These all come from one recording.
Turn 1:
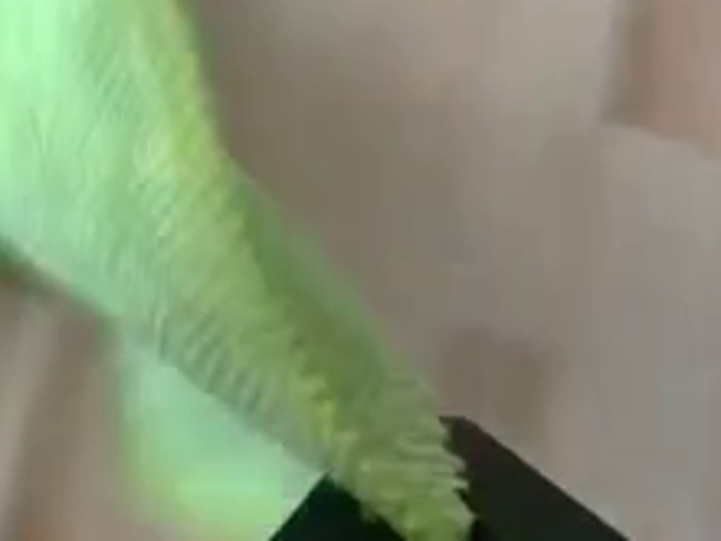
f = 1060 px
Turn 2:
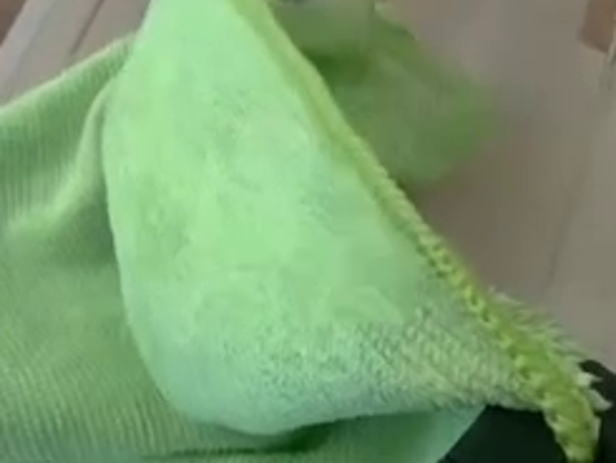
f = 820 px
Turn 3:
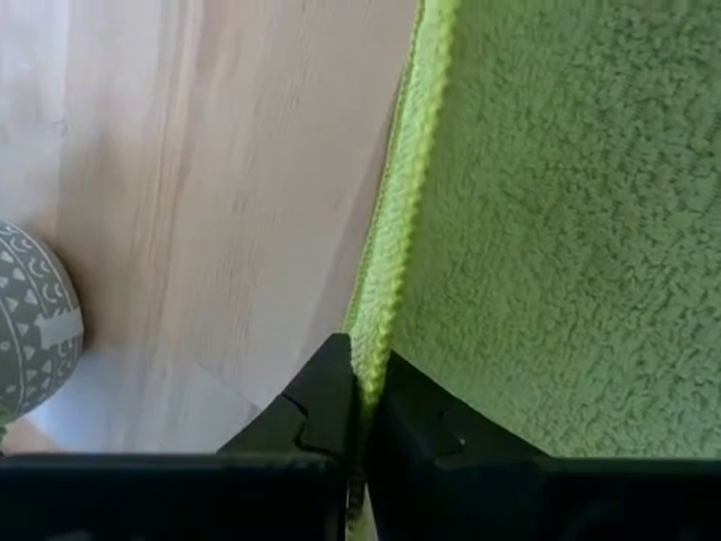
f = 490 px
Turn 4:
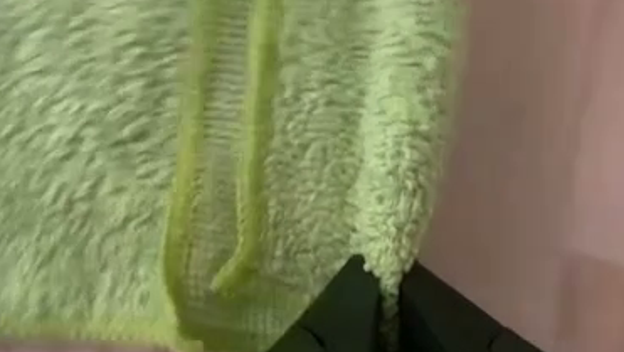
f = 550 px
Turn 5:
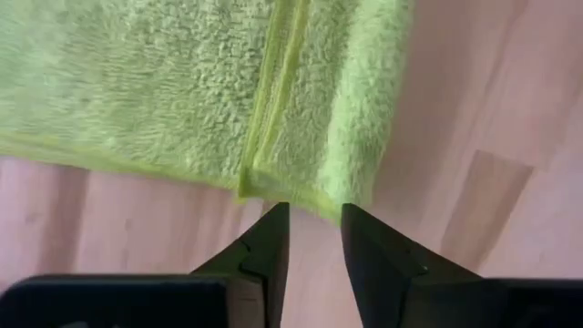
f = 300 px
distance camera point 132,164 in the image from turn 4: The image puts point 132,164 in the image from turn 4 at a depth of 11.5 centimetres.
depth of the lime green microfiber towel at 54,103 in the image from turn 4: The distance between the camera and the lime green microfiber towel at 54,103 in the image from turn 4 comes out to 11.4 centimetres.
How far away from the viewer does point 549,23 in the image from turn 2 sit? The distance between the lens and point 549,23 in the image from turn 2 is 28.4 centimetres.
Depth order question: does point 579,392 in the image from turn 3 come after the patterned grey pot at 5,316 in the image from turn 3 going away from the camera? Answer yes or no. No.
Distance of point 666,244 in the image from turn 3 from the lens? From where the picture was taken, point 666,244 in the image from turn 3 is about 11.5 centimetres away.
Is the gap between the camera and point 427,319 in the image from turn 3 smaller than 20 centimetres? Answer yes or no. Yes.
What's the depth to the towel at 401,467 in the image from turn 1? The towel at 401,467 in the image from turn 1 sits 8.8 centimetres from the camera.
